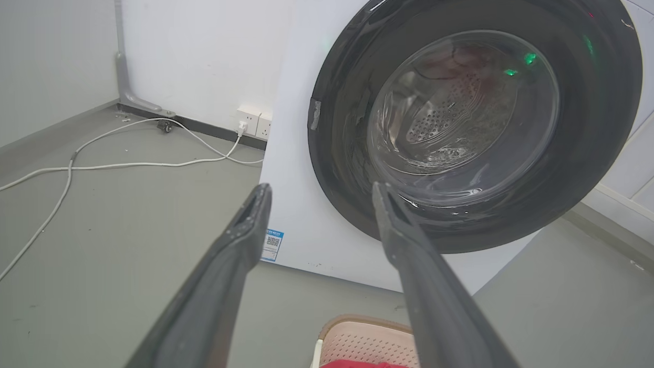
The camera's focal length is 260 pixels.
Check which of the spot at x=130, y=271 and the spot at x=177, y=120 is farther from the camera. The spot at x=177, y=120.
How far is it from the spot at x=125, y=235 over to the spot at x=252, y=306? 39.3 centimeters.
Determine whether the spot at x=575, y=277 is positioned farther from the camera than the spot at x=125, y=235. Yes.
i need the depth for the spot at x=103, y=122 106.0 centimeters.
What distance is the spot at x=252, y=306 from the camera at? 62.7 centimeters.
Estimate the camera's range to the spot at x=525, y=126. 43.9 centimeters.
